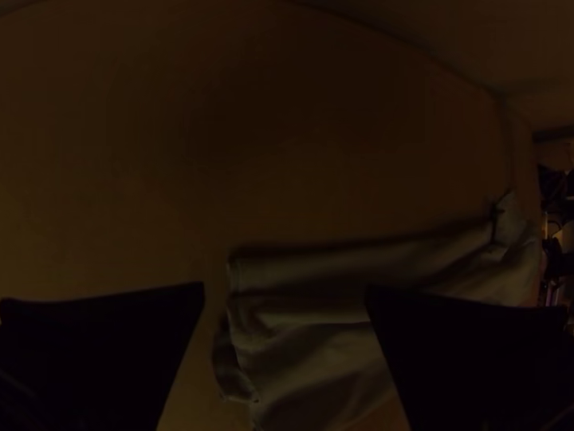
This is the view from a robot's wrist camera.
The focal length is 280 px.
Question: Quick check: how far is the point at (300, 53) from the point at (320, 231) in inches?
Answer: around 6.4 inches

Question: Quick sanity check: the point at (84, 277) more than 8 inches out from the camera? Return a boolean.
Answer: false

Question: Is the point at (300, 176) or the point at (203, 199) the nearer one?
Answer: the point at (203, 199)

Question: Pick the nearer of the point at (90, 124) and the point at (300, 53).
Answer: the point at (90, 124)

